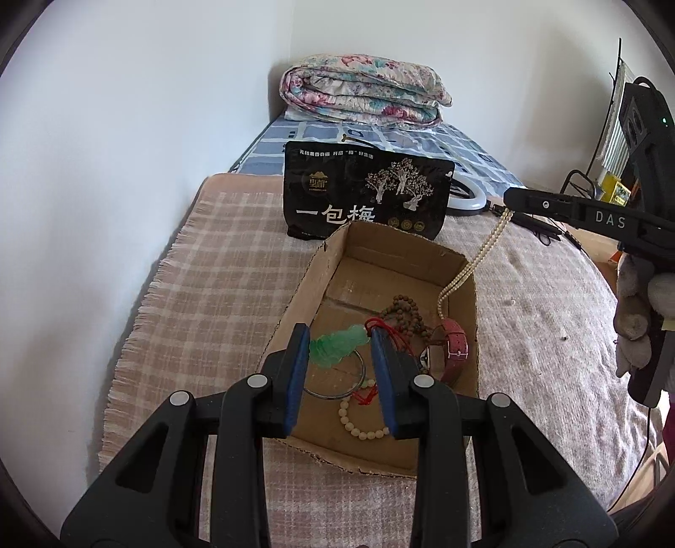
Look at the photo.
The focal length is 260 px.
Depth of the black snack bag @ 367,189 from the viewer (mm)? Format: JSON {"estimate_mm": 349}
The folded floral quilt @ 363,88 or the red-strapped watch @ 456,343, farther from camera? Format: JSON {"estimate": "folded floral quilt"}
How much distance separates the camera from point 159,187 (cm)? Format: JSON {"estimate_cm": 31.8}
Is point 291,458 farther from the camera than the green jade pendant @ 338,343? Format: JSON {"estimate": true}
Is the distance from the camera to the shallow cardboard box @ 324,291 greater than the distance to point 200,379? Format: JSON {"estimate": true}
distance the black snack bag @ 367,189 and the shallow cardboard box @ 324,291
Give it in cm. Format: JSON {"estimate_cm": 15.2}
